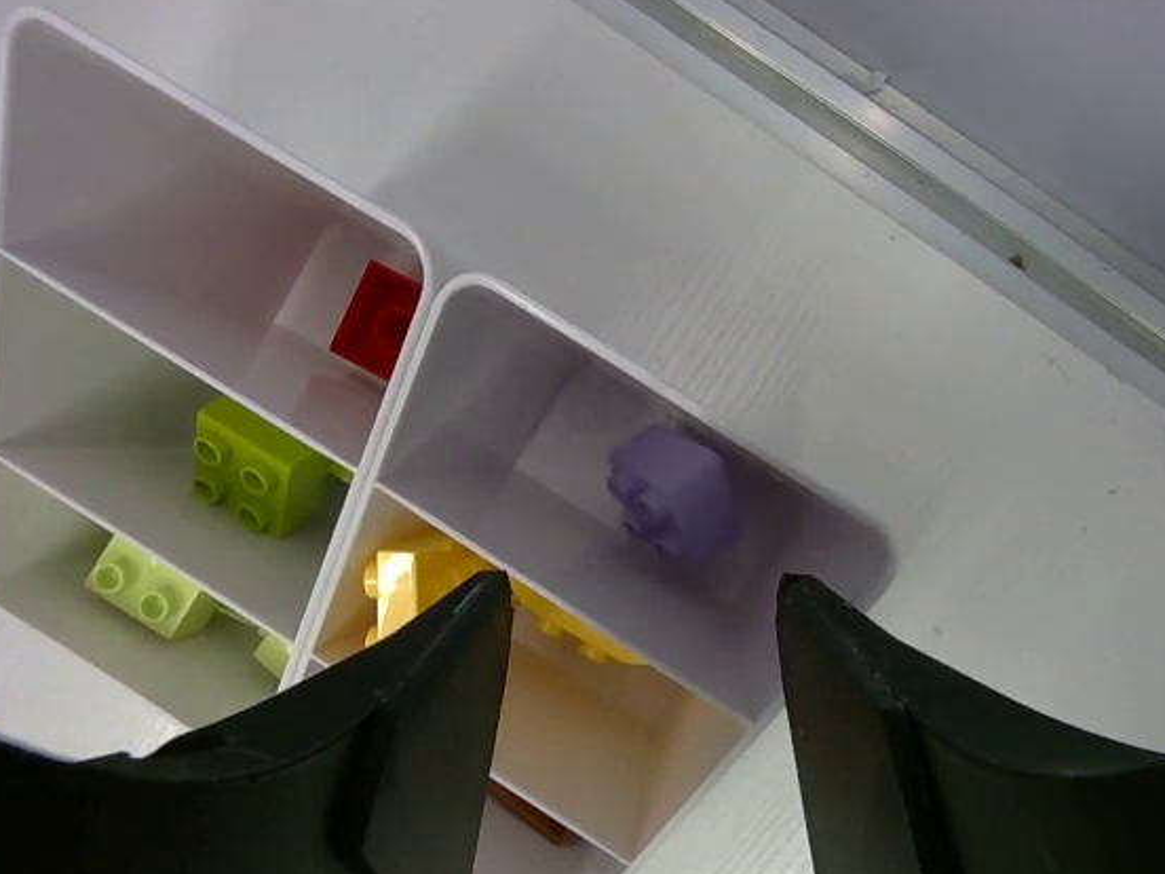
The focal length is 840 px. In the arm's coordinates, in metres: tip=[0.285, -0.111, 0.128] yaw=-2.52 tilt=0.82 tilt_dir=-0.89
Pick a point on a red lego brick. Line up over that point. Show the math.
Red lego brick: at (368, 340)
Going straight down, the gripper lands at: (668, 529)
Offset right in the image ≈ -0.094 m
Offset up in the image ≈ 0.059 m
Image right, in the arm's axes = (cos(yaw), sin(yaw)) = (cos(-2.52), sin(-2.52)) = (-0.813, -0.582)
Image up, in the arm's axes = (-sin(yaw), cos(yaw)) = (0.582, -0.813)
Move = offset right × image right + offset up × image up = -0.094 × (-0.813, -0.582) + 0.059 × (0.582, -0.813) = (0.111, 0.007) m
New position = tip + move = (0.285, -0.111) + (0.111, 0.007) = (0.396, -0.104) m
Length of the move = √(0.111² + 0.007²) = 0.111 m
Already lined up (within 0.02 m)? 0.111 ≥ 0.02, so no
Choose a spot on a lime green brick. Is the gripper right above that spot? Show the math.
Lime green brick: at (129, 579)
Going straight down, the gripper lands at: (668, 529)
Offset right in the image ≈ -0.156 m
Offset up in the image ≈ -0.012 m
Image right, in the arm's axes = (cos(yaw), sin(yaw)) = (cos(-2.52), sin(-2.52)) = (-0.813, -0.582)
Image up, in the arm's axes = (-sin(yaw), cos(yaw)) = (0.582, -0.813)
Move = offset right × image right + offset up × image up = -0.156 × (-0.813, -0.582) + (-0.012) × (0.582, -0.813) = (0.120, 0.101) m
New position = tip + move = (0.285, -0.111) + (0.120, 0.101) = (0.405, -0.010) m
Length of the move = √(0.120² + 0.101²) = 0.157 m
Lined up (within 0.02 m)? 0.157 ≥ 0.02, so no
